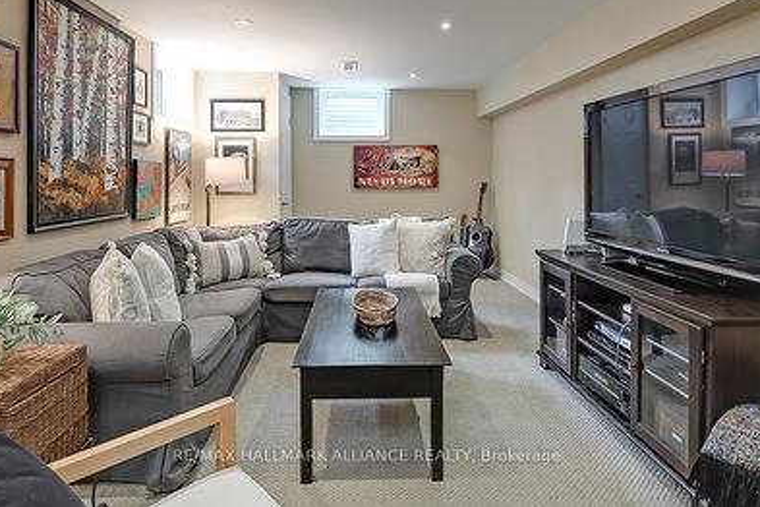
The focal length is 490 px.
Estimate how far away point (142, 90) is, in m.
4.027
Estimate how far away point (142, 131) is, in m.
4.023
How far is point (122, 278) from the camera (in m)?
2.307
